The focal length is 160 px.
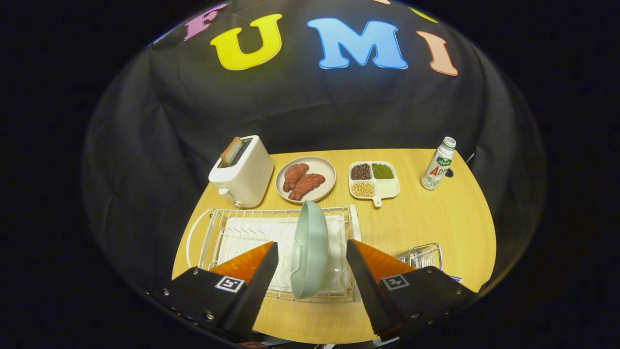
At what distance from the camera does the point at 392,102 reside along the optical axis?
1.531ft

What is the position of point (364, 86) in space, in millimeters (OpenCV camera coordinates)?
(166, -367, 426)

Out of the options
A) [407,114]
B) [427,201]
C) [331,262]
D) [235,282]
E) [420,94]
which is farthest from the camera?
[407,114]

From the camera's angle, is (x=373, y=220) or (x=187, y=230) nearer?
(x=373, y=220)

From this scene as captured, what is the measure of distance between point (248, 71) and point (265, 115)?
0.697 ft

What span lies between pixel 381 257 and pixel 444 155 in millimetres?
364

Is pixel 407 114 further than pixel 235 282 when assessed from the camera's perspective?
Yes

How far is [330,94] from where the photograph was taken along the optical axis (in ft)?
1.528

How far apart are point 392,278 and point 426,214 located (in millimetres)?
385

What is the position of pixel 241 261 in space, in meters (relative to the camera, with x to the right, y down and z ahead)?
(-0.054, 0.069, 0.094)

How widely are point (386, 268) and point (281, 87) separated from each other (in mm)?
578

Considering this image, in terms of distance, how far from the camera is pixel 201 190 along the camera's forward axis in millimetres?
761

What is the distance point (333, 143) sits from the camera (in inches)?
25.61

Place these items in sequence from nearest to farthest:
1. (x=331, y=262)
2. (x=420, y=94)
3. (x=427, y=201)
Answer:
(x=331, y=262) < (x=427, y=201) < (x=420, y=94)

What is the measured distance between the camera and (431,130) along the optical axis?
535 millimetres

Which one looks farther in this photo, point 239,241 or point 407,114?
point 407,114

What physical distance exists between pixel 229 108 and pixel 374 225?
26.04 inches

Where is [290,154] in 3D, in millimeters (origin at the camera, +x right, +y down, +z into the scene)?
(-97, -123, 630)

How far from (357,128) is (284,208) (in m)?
0.441

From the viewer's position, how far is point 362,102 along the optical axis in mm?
483

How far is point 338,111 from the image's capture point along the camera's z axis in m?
0.524

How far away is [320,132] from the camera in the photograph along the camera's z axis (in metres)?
0.604

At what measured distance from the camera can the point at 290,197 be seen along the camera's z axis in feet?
1.483
